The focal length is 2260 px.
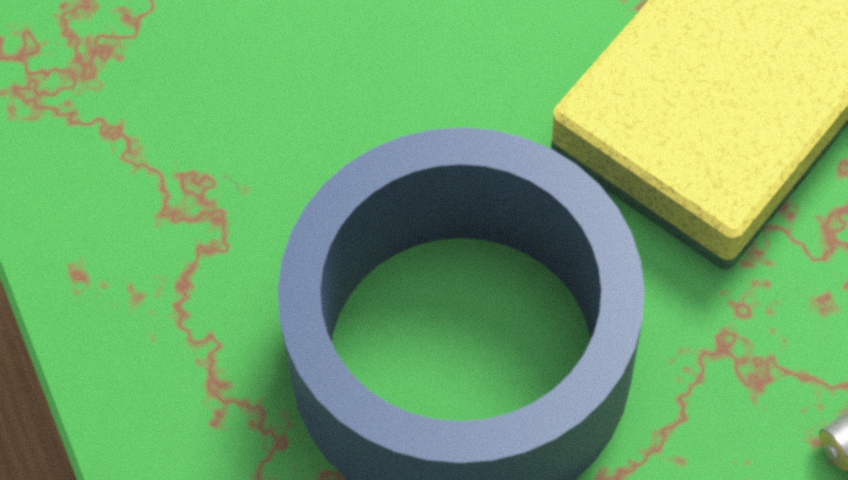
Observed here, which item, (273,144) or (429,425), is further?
(273,144)

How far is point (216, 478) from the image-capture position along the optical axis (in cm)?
64.0

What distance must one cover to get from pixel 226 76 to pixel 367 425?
0.149 m

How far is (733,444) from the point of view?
642 mm

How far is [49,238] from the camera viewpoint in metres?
0.674

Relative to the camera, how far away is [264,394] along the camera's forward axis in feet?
2.136

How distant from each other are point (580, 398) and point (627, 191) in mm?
91

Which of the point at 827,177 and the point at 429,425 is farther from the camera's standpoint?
the point at 827,177

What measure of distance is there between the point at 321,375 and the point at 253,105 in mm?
121

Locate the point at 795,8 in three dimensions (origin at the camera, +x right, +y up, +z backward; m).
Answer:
(0.111, 0.069, -0.674)

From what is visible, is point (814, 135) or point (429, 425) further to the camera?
point (814, 135)

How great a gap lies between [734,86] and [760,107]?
1.0cm

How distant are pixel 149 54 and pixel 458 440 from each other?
0.590 ft

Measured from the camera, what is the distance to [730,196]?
0.648 metres

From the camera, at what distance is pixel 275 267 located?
0.668 meters

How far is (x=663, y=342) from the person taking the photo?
0.656 m

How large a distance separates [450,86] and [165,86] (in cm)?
8.8

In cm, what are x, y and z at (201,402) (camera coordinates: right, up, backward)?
(-6.4, -4.7, -65.0)

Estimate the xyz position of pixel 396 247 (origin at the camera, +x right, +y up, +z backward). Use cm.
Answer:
(-0.8, -0.2, -66.5)

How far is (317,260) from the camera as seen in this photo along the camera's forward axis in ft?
2.021

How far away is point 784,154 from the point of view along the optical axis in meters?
0.653
